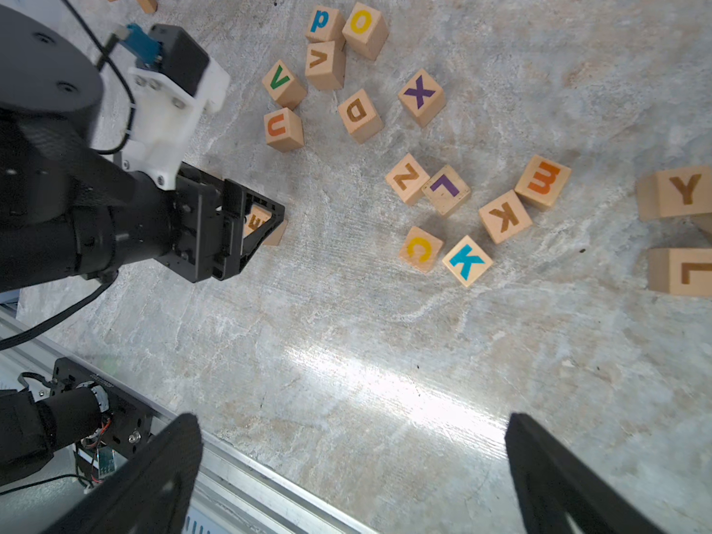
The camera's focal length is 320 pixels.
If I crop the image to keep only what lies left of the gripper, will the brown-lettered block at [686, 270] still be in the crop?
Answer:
no
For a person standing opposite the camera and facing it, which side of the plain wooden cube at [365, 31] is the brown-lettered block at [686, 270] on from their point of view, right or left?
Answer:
left
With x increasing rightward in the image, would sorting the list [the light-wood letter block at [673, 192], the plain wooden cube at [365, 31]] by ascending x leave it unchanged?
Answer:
no
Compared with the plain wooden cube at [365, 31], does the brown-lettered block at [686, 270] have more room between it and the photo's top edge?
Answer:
yes
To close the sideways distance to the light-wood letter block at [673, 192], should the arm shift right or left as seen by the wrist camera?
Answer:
right
